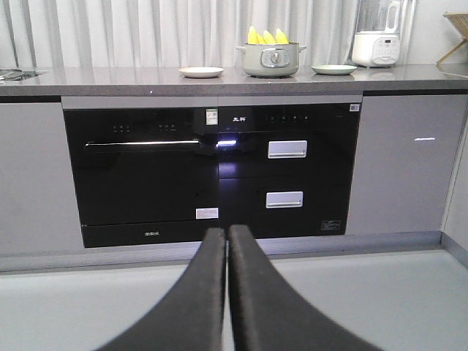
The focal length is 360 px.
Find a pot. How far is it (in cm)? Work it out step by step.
Position in the image: (264, 60)
Edges: (271, 44), (272, 76)
Span in the image = √((272 − 271)² + (76 − 44)²) = 32 px
Real span ≈ 12.3 cm
Distance from the camera = focal length × real span / span in the image = 360 × 12.3 / 32 = 138.4 cm
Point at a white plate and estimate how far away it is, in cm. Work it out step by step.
Position in the image: (192, 72)
Edges: (180, 72), (221, 72)
Span in the image = 221 − 180 = 41 px
Real span ≈ 17.3 cm
Distance from the camera = focal length × real span / span in the image = 360 × 17.3 / 41 = 151.9 cm
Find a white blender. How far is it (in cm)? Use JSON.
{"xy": [376, 47], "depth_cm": 181.6}
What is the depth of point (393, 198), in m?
1.657
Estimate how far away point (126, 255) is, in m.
1.638
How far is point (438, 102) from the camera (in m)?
1.503
